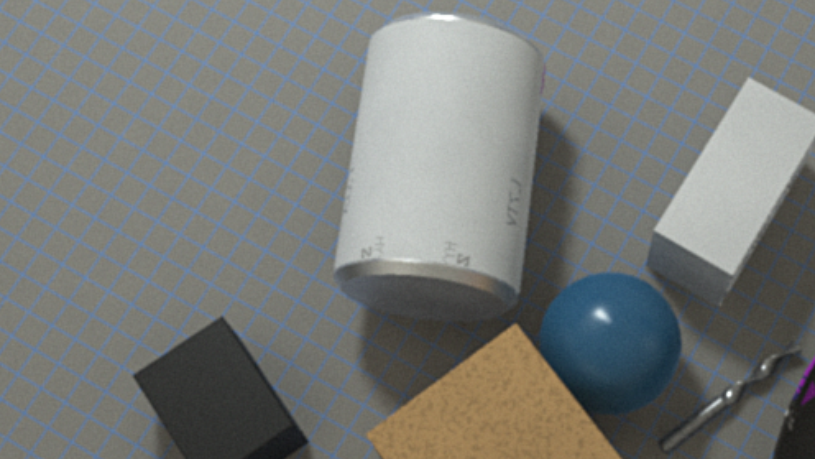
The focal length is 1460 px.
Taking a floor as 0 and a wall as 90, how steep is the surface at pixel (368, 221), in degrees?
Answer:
Around 37°.
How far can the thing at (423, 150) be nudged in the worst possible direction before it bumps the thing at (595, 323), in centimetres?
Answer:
Around 1.2 cm.
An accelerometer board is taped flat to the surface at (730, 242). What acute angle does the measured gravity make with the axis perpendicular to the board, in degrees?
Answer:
Around 0°.
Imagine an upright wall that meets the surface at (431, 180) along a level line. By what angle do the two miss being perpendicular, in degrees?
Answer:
Around 1°.
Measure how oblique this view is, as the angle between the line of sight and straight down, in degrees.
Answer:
Around 19°.
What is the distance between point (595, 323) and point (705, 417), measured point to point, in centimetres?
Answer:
Around 7.2 cm.
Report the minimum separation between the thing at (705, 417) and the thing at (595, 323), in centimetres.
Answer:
Around 1.8 cm.
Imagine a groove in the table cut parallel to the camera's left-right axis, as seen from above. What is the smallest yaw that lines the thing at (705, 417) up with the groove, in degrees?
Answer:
Around 35°.
